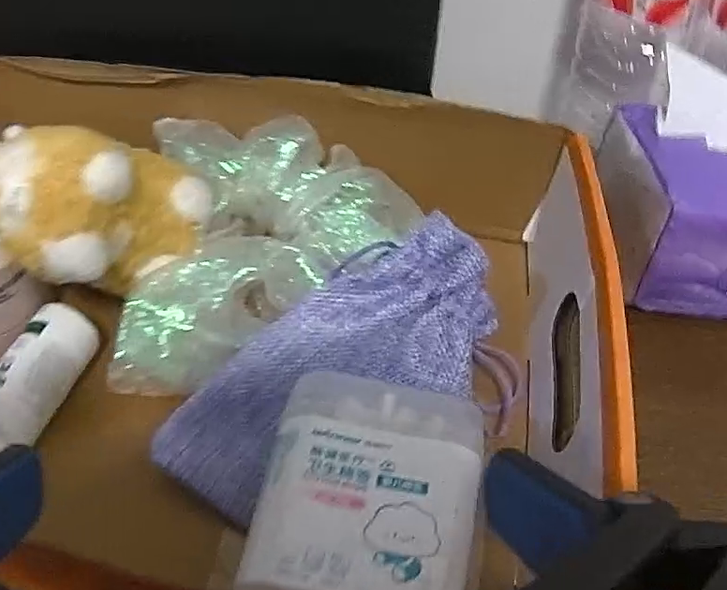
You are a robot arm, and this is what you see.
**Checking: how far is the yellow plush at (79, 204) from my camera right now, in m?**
0.21

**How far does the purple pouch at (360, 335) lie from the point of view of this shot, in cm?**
25

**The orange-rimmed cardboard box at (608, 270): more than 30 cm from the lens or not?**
No.

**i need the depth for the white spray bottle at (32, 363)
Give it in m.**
0.24

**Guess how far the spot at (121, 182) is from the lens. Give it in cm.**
22

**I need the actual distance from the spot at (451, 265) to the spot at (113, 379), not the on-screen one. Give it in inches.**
5

